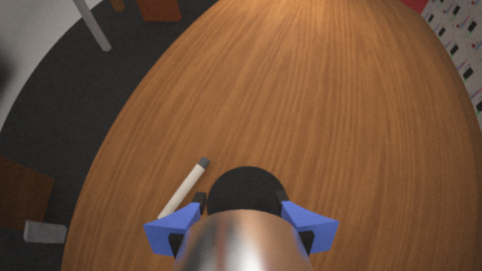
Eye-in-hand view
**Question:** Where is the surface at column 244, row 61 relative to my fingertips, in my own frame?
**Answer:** Go 0.009 m to the right, 0.158 m up and 0.205 m forward.

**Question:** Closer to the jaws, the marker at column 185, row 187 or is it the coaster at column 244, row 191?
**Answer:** My pick is the coaster.

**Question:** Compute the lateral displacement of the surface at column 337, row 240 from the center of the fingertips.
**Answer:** Probably 0.132 m to the right.

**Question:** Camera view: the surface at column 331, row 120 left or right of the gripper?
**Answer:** Easy: right.

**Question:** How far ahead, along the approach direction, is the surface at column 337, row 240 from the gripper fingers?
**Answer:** Roughly 0.017 m.

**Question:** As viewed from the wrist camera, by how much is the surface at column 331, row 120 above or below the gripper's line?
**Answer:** 0.056 m up.

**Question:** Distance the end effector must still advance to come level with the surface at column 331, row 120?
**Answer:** 0.126 m along the approach axis.

